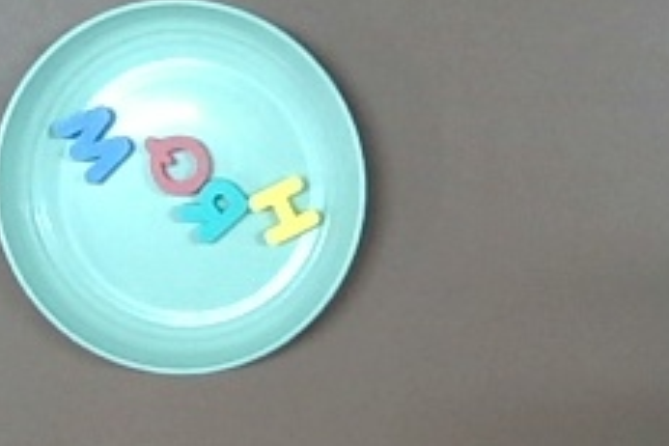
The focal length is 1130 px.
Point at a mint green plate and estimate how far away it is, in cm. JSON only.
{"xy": [111, 253], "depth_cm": 62.2}
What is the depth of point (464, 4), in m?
0.61
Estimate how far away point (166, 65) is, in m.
0.61
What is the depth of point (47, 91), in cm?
60.2
